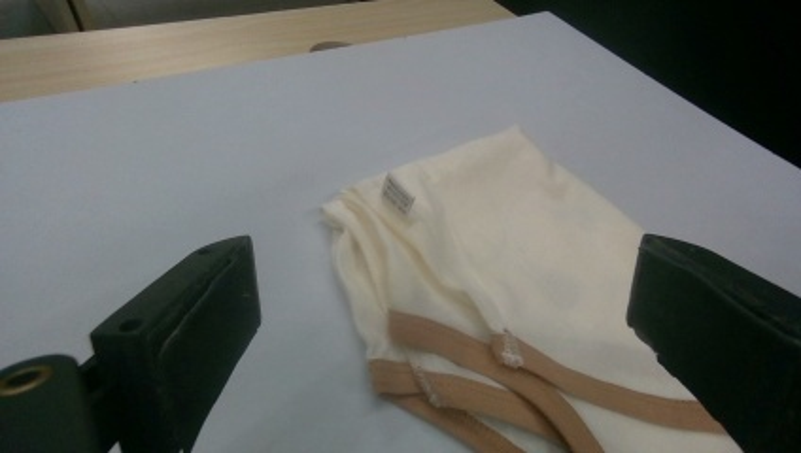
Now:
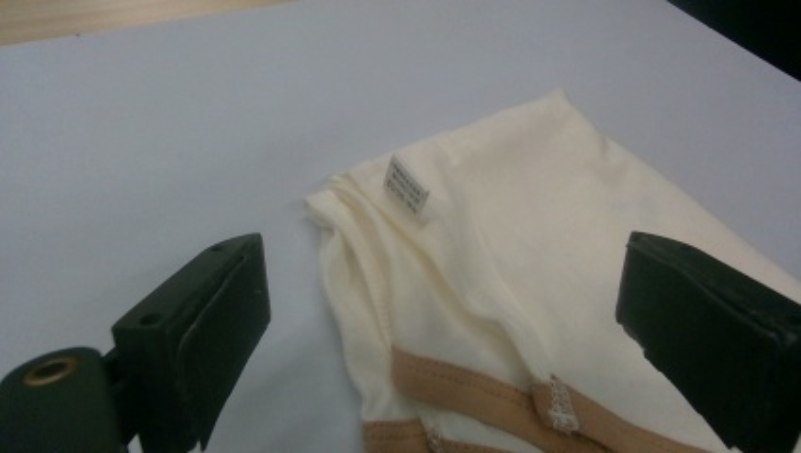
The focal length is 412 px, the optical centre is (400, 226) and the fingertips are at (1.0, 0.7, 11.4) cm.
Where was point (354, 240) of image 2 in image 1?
[359, 236]
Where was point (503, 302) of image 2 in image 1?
[470, 281]
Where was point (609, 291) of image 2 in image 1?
[554, 277]
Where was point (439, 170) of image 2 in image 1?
[422, 186]
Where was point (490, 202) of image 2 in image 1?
[461, 210]
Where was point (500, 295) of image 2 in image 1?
[468, 276]
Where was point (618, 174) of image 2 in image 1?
[562, 190]
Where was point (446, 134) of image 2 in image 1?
[427, 159]
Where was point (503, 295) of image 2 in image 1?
[470, 276]
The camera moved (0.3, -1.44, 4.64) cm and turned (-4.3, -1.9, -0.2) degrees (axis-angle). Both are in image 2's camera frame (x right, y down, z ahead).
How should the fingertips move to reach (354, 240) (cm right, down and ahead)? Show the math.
Match in image 1: (359, 236)
Lens distortion: small
Without the rotation = (359, 236) rotated by (4.3, 1.9, 0.2) degrees = (373, 205)
Shift in y = 205 - 240 = -35 px
Pixels from centre = 205 - 226 = -21 px
Depth = (focal length * move down - pixels from centre * move ahead) / shift = (412 * (-1.44) - (-21) * 4.64) / (-35) = (-593.28 - (-97.44)) / (-35) = -495.84 / (-35) = 14.2 cm
Right of the camera = (x - centre x) * depth / focal length = (354 - 400) * 14.2 / 412 = -1.6 cm
Down from the camera = (y - centre y) * depth / focal length = (240 - 226) * 14.2 / 412 = 0.5 cm
Offset = (right, down, depth) - fingertips = (-1.6, 0.5, 14.2) - (1.0, 0.7, 11.4) = (-2.6, -0.2, 2.8) cm
Between the fingers? no
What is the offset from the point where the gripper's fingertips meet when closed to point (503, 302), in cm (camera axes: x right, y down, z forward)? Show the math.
Match in image 1: (470, 281)
Lens distortion: small
Without the rotation = (470, 281) rotated by (4.3, 1.9, 0.2) degrees = (483, 250)
Shift in y = 250 - 302 = -52 px
Pixels from centre = 250 - 226 = 24 px
Depth = (focal length * move down - pixels from centre * move ahead) / shift = (412 * (-1.44) - 24 * 4.64) / (-52) = (-593.28 - 111.36) / (-52) = -704.64 / (-52) = 13.6 cm
Right of the camera = (x - centre x) * depth / focal length = (503 - 400) * 13.6 / 412 = 3.4 cm
Down from the camera = (y - centre y) * depth / focal length = (302 - 226) * 13.6 / 412 = 2.5 cm
Offset = (right, down, depth) - fingertips = (3.4, 2.5, 13.6) - (1.0, 0.7, 11.4) = (2.4, 1.8, 2.2) cm
Between the fingers? no
